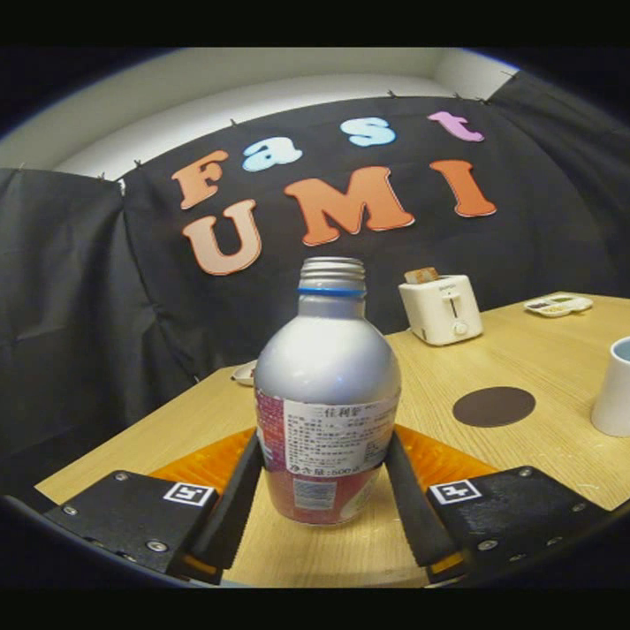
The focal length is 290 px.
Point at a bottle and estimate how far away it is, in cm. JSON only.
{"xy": [326, 402], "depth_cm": 10.3}
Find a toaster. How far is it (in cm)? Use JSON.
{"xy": [441, 307], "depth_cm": 59.0}
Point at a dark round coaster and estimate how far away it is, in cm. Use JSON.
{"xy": [493, 406], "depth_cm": 28.9}
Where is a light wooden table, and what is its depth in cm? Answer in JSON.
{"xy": [537, 460], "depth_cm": 16.3}
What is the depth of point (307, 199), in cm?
93.5
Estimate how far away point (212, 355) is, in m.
1.126
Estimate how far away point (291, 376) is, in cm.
10.7
